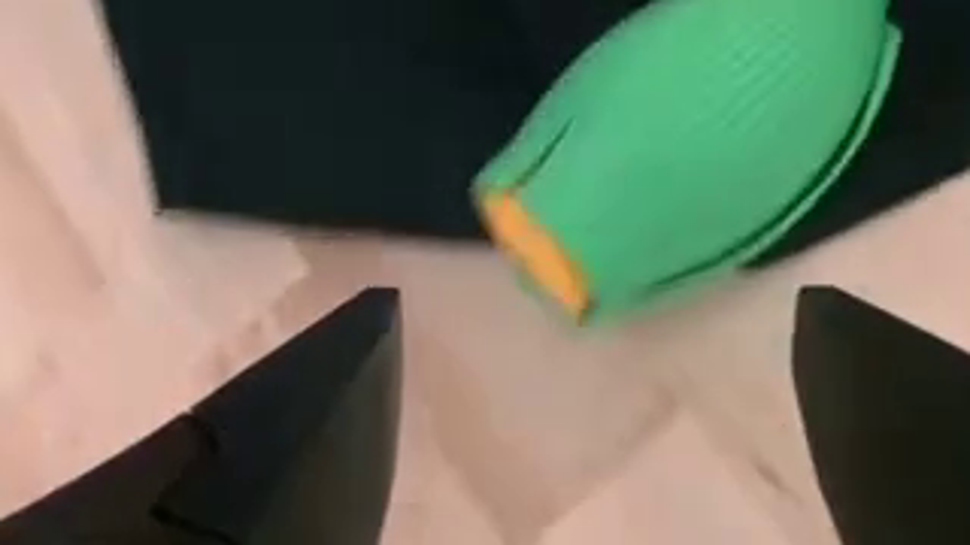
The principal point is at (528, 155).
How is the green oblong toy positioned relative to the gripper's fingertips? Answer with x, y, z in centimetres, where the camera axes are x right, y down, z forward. (1.9, -2.3, 5.5)
